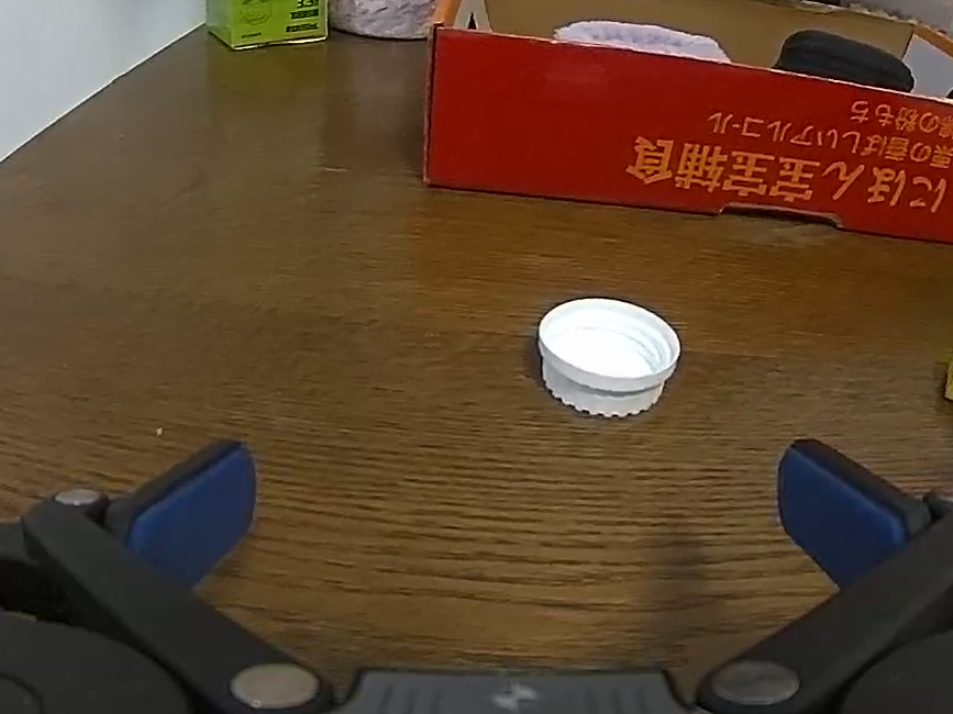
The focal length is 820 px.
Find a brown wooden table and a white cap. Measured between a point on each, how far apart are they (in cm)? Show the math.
Brown wooden table: pixel (102, 305), depth ≈ 25.1 cm
White cap: pixel (609, 354), depth ≈ 23.1 cm
Offset in the image plane ≈ 16.6 cm
Depth offset = 25.1 − 23.1 = 2.0 cm
Straight-line distance = √(offset in the image plane² + depth offset²) = √(16.6² + 2.0²) = 16.7 cm
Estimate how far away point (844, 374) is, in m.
0.26
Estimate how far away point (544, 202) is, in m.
0.35
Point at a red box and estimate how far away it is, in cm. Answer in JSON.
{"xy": [740, 159], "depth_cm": 34.3}
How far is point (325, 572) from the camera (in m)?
0.17
